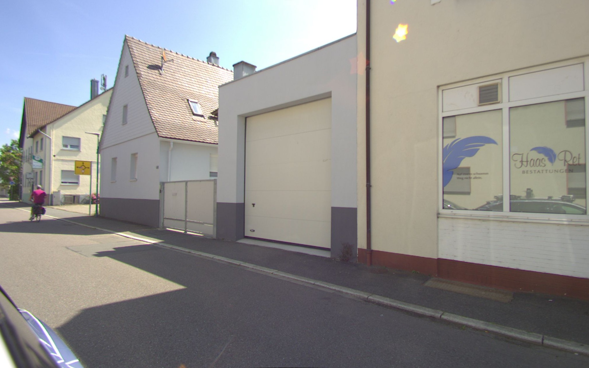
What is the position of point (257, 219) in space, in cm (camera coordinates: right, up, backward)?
(-93, -103, -887)

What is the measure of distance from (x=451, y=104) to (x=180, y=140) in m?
10.9

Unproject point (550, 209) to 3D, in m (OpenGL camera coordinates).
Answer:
(3.81, -0.38, -4.47)

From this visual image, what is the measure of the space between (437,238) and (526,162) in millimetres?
1737

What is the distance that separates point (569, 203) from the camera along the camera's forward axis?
4354 mm

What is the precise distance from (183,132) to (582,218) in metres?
13.2

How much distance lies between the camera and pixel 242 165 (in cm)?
923

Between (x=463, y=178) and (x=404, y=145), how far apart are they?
1174mm

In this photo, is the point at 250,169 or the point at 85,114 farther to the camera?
the point at 85,114

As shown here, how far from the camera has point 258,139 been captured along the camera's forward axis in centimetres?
901

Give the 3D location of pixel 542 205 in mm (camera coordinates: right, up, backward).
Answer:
(3728, -319, -4516)

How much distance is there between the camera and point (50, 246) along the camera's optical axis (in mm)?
8924

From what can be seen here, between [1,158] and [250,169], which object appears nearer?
[250,169]

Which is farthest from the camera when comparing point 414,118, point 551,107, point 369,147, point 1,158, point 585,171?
point 1,158

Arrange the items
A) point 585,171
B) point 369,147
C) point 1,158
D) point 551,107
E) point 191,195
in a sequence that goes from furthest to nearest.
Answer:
1. point 1,158
2. point 191,195
3. point 369,147
4. point 551,107
5. point 585,171

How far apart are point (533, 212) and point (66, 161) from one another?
1552 inches

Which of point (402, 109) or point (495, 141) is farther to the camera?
point (402, 109)

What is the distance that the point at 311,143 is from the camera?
25.2 feet

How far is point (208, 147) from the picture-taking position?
1407 centimetres

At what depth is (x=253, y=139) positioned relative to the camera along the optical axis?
9145mm

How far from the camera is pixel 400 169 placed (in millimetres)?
5853

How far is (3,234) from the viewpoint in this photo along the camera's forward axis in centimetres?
1135

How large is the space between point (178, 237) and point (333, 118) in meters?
7.12
